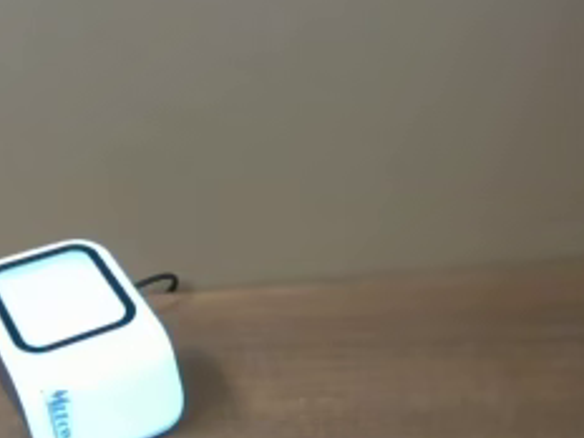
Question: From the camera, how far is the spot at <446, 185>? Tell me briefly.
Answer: The camera is 611 millimetres from the spot at <446, 185>.

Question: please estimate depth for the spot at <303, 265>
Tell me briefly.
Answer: I'd estimate 633 millimetres.

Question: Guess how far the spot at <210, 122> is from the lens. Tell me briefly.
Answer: Around 592 millimetres.

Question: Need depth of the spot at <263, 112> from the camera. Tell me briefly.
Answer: Approximately 590 millimetres.

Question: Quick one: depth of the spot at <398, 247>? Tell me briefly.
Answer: Depth: 628 millimetres.

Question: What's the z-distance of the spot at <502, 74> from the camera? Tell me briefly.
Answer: The depth is 582 millimetres.

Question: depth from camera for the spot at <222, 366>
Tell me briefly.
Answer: Roughly 519 millimetres.

